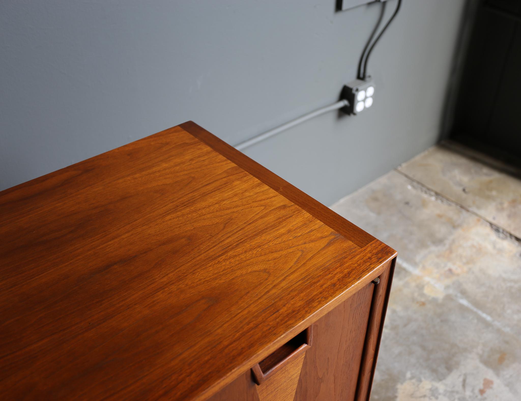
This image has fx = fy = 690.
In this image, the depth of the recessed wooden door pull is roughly 100.5 centimeters.
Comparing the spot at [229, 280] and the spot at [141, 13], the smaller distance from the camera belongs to the spot at [229, 280].
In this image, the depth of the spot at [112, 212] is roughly 111.4 centimeters.
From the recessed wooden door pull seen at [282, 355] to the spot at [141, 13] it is 82.7 centimeters.
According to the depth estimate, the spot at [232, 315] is 96.0 centimeters from the camera.
